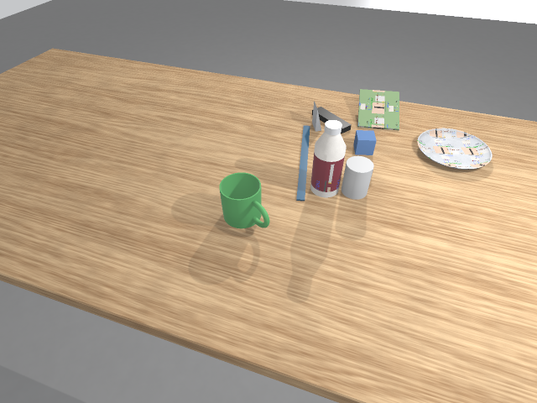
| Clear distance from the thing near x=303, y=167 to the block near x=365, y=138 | 10.5 centimetres |
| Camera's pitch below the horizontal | 44° |
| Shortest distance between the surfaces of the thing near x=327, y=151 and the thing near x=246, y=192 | 11.6 centimetres |
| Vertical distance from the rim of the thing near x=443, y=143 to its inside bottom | 1.2 centimetres |
